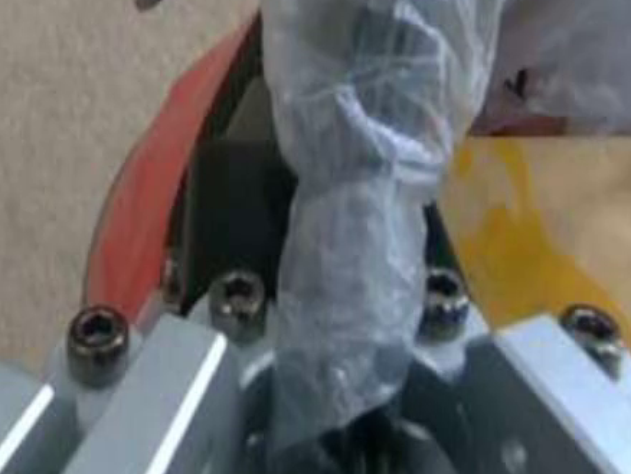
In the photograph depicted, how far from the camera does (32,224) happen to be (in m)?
0.46

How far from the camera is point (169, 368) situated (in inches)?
3.39

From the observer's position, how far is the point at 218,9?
0.58 metres

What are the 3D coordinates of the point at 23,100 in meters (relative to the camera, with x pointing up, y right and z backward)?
(0.072, -0.206, -0.472)

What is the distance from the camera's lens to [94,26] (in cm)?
51.7

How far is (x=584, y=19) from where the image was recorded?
0.644 ft

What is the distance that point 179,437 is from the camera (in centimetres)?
7.9

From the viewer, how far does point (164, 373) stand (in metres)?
0.09

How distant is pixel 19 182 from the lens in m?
0.46

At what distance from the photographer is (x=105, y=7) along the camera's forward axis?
52.6cm
